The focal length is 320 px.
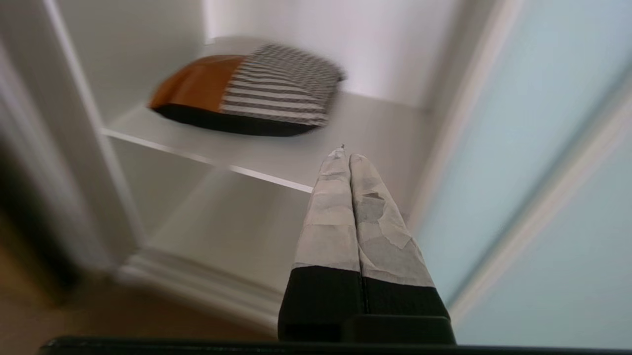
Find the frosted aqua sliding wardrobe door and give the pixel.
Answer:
[538, 148]

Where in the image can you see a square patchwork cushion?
[251, 88]

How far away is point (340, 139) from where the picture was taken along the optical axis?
31.08 inches

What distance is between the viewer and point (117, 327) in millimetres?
906

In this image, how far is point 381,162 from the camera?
0.741 m

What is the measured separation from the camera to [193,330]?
3.026ft
